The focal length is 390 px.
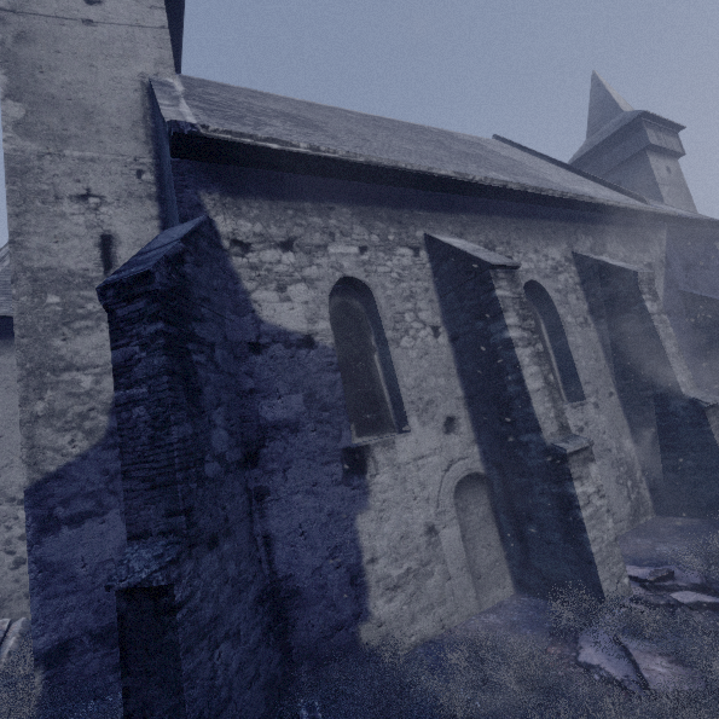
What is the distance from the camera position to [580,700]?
346 cm

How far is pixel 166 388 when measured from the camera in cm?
366

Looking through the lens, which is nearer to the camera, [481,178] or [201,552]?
[201,552]

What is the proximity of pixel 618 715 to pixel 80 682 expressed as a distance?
260 inches

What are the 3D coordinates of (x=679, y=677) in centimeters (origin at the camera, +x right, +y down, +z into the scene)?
(294, 292, 357)

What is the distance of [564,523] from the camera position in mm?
5346

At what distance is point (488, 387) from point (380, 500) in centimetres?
251

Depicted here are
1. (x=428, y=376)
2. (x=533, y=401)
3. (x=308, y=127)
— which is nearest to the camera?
(x=533, y=401)

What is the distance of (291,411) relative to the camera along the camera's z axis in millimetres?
5255

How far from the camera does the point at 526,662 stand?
13.7 ft

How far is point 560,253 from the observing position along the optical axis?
9.00 meters

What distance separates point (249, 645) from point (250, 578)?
2.04 feet

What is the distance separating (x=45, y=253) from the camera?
653 cm

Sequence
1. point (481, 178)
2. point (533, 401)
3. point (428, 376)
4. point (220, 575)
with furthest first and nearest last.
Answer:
point (481, 178) > point (428, 376) > point (533, 401) > point (220, 575)

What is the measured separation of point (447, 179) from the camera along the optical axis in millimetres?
7094

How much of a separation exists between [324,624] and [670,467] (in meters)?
7.55

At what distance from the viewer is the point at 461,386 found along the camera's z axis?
264 inches

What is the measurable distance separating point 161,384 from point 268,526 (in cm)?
226

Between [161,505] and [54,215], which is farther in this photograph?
[54,215]

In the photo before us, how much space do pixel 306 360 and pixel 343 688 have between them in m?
3.94

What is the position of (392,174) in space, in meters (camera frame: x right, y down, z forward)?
(0.55, -3.15, 6.66)

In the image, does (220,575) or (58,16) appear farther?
(58,16)

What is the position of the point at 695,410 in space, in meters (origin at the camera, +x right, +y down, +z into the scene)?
(6.41, 0.97, 7.50)
